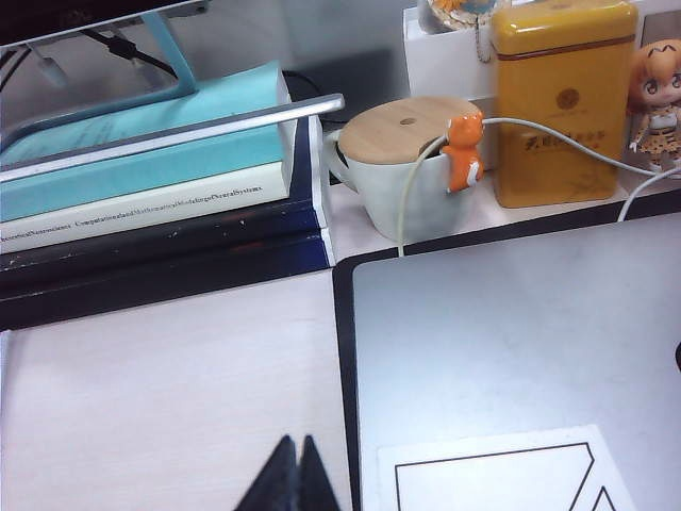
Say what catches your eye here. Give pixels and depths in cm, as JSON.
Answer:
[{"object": "grey mat", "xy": [521, 341], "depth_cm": 25.4}]

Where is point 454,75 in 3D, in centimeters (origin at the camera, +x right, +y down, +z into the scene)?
(8.7, -14.4, 39.1)

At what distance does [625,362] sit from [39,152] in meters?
0.44

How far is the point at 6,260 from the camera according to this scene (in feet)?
1.21

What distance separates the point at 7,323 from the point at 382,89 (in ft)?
1.45

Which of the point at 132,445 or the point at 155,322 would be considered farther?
the point at 155,322

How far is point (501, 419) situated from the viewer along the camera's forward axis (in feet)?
0.73

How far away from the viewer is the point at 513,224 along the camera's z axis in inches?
14.56

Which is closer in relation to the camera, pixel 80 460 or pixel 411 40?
pixel 80 460

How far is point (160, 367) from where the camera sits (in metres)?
0.31

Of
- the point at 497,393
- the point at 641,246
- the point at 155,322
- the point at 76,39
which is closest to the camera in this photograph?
the point at 497,393

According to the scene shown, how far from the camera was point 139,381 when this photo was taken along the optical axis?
1.003ft

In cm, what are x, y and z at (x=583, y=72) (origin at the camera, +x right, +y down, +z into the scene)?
(15.8, -12.1, 32.4)

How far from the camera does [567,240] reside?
30.5 centimetres

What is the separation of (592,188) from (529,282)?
13.6 centimetres

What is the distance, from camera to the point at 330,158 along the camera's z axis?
41.3 cm

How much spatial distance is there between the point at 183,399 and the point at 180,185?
0.16 metres

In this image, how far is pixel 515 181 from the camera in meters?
0.38
